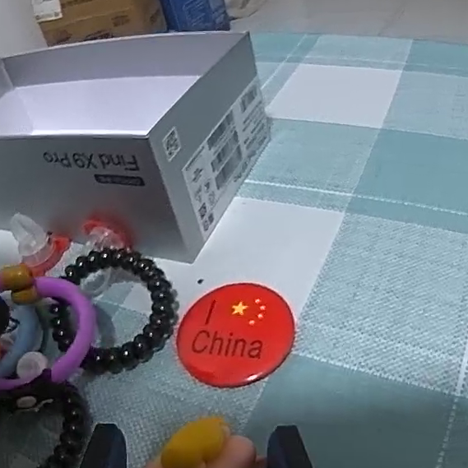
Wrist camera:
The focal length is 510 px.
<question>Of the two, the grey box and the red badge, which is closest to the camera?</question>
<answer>the red badge</answer>
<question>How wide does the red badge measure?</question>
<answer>~0.042 m</answer>
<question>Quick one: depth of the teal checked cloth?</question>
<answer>~0.193 m</answer>
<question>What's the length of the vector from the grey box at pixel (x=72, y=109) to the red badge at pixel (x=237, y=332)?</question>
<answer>~0.208 m</answer>
